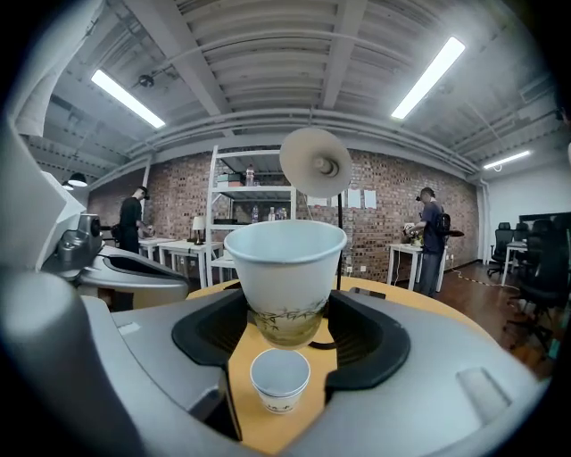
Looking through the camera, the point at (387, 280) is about 184.1 cm away.
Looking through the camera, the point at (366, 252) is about 188.9 cm away.
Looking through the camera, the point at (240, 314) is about 9.5 cm away.
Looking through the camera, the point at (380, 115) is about 162.1 cm away.
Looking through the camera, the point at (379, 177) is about 191.0 cm away.
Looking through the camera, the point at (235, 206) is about 196.6 cm away.
